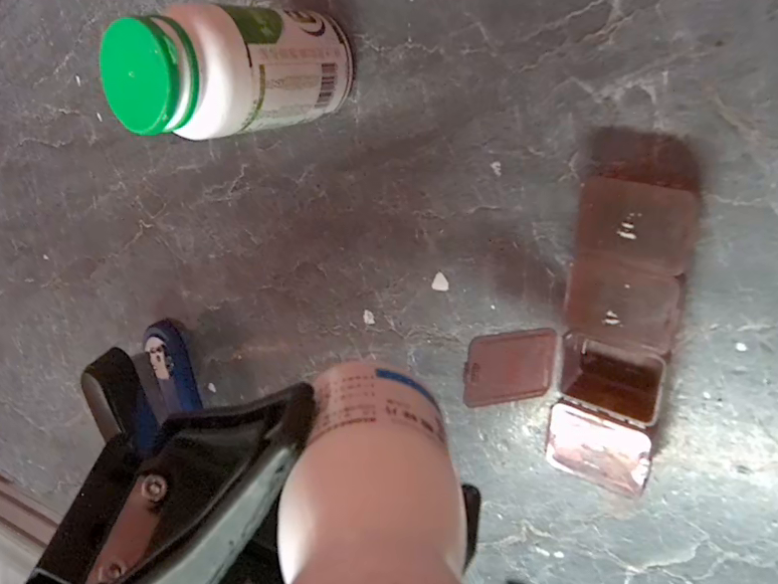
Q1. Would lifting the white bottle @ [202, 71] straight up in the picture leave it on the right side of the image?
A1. No

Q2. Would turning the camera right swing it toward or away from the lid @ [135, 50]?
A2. Away from

